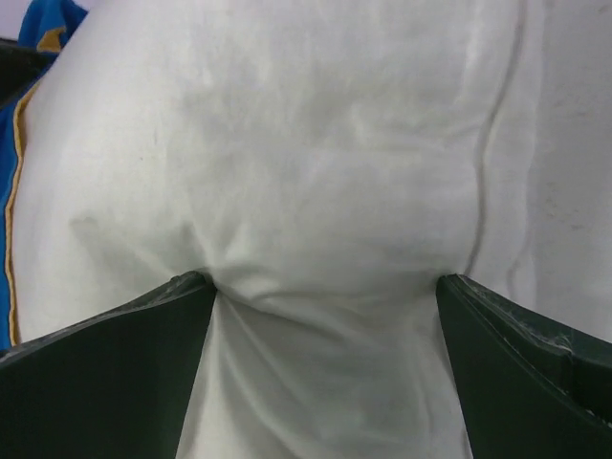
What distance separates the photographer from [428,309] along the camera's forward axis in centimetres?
14.7

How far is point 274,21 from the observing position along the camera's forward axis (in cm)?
15.9

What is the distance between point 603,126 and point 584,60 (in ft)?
0.124

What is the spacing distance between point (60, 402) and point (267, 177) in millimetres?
96

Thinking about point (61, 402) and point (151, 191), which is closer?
point (61, 402)

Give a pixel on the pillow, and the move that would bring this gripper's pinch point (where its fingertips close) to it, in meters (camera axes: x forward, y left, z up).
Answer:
(312, 143), offset (0.003, 0.004, 0.049)

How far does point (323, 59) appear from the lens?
15.8 centimetres

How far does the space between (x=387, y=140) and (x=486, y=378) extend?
0.305 ft

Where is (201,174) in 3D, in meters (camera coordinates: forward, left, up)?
(0.154, 0.038, 0.020)

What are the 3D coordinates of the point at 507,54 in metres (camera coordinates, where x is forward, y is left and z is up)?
(0.206, -0.104, 0.090)

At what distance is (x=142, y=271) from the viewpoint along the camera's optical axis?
16.3 centimetres

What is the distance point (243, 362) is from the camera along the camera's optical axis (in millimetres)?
148

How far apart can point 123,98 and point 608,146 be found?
0.756 ft

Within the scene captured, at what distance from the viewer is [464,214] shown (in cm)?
15.2

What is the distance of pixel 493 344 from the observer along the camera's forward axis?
0.096 meters

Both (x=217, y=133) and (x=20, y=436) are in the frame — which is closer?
(x=20, y=436)

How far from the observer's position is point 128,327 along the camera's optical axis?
9.4 centimetres

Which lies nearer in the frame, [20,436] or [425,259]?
[20,436]
